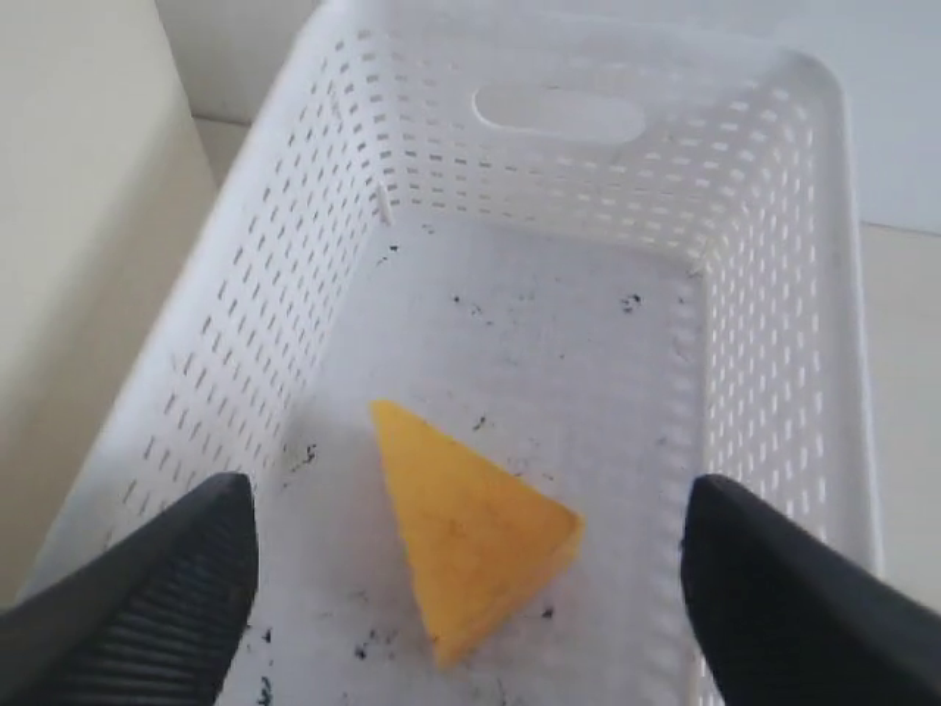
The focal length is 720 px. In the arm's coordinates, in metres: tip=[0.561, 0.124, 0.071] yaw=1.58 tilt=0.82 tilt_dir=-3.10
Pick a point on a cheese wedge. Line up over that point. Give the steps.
Cheese wedge: pixel (488, 540)
Where the gripper would land: (477, 580)
Error right in the picture ≈ 0.002 m
Error up in the picture ≈ 0.009 m
Picture right, in the arm's axes = (cos(yaw), sin(yaw)) = (cos(1.58), sin(1.58)) = (-0.009, 1.000)
Picture up, in the arm's axes = (-sin(yaw), cos(yaw)) = (-1.000, -0.009)
Move = error right * picture right + error up * picture up = 0.002 * (-0.009, 1.000) + 0.009 * (-1.000, -0.009) = (-0.009, 0.002) m
Target = tip + move = (0.561, 0.124) + (-0.009, 0.002) = (0.552, 0.126) m
Distance to move = sqrt((-0.009)^2 + 0.002^2) = 0.009 m
Lined up already (within 0.02 m)? 0.009 < 0.02, so yes
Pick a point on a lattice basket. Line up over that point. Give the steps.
Lattice basket: pixel (560, 234)
Where the gripper would land: (477, 580)
Error right in the picture ≈ 0.030 m
Error up in the picture ≈ 0.126 m
Picture right, in the arm's axes = (cos(yaw), sin(yaw)) = (cos(1.58), sin(1.58)) = (-0.009, 1.000)
Picture up, in the arm's axes = (-sin(yaw), cos(yaw)) = (-1.000, -0.009)
Move = error right * picture right + error up * picture up = 0.030 * (-0.009, 1.000) + 0.126 * (-1.000, -0.009) = (-0.126, 0.029) m
Target = tip + move = (0.561, 0.124) + (-0.126, 0.029) = (0.435, 0.153) m
Distance to move = sqrt((-0.126)^2 + 0.029^2) = 0.129 m
Lined up already (within 0.02 m)? 0.129 >= 0.02, so no
